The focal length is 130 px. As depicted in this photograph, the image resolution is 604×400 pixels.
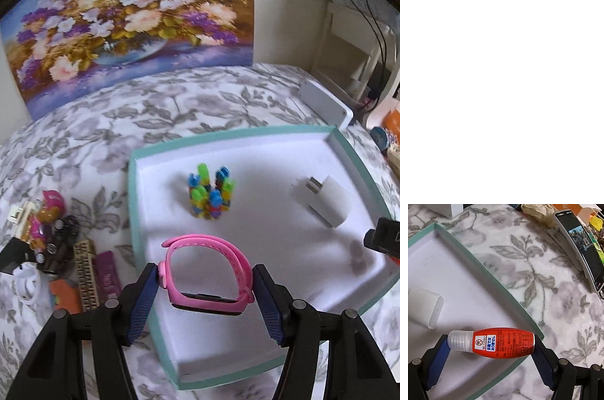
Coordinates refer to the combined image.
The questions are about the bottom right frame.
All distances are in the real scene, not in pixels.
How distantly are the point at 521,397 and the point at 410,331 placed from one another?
0.180 meters

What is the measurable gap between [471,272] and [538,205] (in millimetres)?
197

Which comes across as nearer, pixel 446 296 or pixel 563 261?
pixel 446 296

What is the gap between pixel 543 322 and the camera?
0.171 m

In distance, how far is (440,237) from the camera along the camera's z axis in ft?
0.562

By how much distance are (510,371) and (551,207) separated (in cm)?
31.1

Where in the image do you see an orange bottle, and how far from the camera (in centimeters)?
(501, 344), 9.8 centimeters

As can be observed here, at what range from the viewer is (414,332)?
133 mm

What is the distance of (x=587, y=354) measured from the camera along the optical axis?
0.571 ft

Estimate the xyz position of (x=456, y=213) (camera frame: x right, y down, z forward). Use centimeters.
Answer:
(-8.6, -17.0, 18.2)

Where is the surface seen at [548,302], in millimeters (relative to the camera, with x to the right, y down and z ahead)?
(64, 1, 180)

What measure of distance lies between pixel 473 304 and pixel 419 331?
0.271 feet

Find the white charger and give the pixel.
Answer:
(423,308)

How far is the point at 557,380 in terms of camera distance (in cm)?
6.3

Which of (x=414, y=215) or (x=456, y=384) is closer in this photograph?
(x=456, y=384)

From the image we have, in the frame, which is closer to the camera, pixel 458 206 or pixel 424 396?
pixel 424 396

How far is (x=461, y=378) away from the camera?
5.20 inches

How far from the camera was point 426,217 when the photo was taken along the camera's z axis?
0.604ft

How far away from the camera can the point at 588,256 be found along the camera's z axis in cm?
18.5
